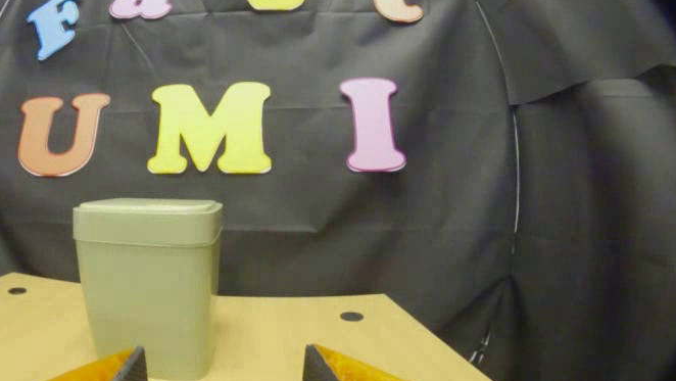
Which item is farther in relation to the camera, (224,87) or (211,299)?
(224,87)

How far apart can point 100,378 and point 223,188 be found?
2.672ft

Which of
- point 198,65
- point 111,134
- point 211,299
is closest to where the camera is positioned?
point 211,299

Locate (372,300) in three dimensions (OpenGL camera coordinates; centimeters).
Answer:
(11.1, -33.7, -85.8)

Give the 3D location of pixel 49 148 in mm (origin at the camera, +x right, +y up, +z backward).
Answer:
(-840, 166, -685)

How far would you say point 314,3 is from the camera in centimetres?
90.9

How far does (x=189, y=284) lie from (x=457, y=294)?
0.831m

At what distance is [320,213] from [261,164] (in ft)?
0.726

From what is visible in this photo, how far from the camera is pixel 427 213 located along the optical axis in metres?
0.920

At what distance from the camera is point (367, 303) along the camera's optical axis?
2.743 ft

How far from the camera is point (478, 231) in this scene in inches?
36.59

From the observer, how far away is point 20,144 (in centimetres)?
64.2

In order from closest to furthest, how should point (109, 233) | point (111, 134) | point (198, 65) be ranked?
point (109, 233) < point (111, 134) < point (198, 65)

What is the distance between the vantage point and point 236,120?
2.873 ft

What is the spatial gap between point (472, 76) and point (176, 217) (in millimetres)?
982

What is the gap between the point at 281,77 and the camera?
902 millimetres

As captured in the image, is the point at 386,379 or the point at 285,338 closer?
the point at 386,379

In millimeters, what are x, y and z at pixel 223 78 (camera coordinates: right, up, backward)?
(-317, 385, -873)

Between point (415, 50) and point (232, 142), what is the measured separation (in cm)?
65.3

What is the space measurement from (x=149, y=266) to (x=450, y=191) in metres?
0.816

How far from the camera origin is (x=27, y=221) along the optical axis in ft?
2.112

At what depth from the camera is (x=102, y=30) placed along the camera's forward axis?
75.8 centimetres

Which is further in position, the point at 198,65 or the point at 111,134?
the point at 198,65
